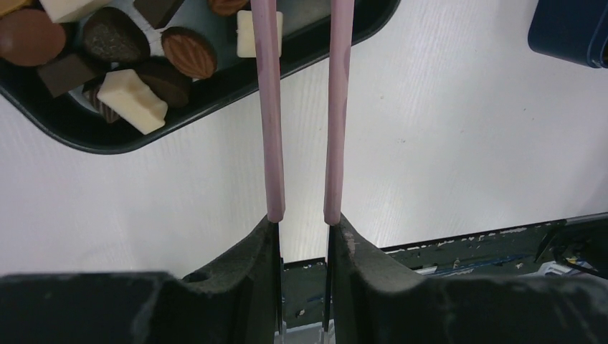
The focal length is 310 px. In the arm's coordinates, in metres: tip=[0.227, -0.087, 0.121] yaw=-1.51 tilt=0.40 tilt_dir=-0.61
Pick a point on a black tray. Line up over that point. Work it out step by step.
Black tray: at (62, 116)
Where the gripper would land: (267, 121)
Offset right in the picture ≈ -0.127 m
Offset up in the picture ≈ 0.025 m
Picture right, in the arm's axes = (cos(yaw), sin(yaw)) = (cos(-1.51), sin(-1.51)) = (0.061, -0.998)
Picture up, in the arm's axes = (-sin(yaw), cos(yaw)) = (0.998, 0.061)
Move = offset right × picture right + offset up × picture up = -0.127 × (0.061, -0.998) + 0.025 × (0.998, 0.061) = (0.017, 0.128) m
Target = tip + move = (0.227, -0.087) + (0.017, 0.128) = (0.244, 0.041) m
Distance to move = √(0.017² + 0.128²) = 0.129 m
Lined up already (within 0.02 m)? 0.129 ≥ 0.02, so no
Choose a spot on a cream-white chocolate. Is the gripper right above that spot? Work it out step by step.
Cream-white chocolate: at (125, 93)
Where the gripper would land: (267, 121)
Offset right in the picture ≈ -0.083 m
Offset up in the picture ≈ 0.042 m
Picture right, in the arm's axes = (cos(yaw), sin(yaw)) = (cos(-1.51), sin(-1.51)) = (0.061, -0.998)
Picture up, in the arm's axes = (-sin(yaw), cos(yaw)) = (0.998, 0.061)
Move = offset right × picture right + offset up × picture up = -0.083 × (0.061, -0.998) + 0.042 × (0.998, 0.061) = (0.037, 0.085) m
Target = tip + move = (0.227, -0.087) + (0.037, 0.085) = (0.264, -0.002) m
Distance to move = √(0.037² + 0.085²) = 0.093 m
Lined up (within 0.02 m)? 0.093 ≥ 0.02, so no
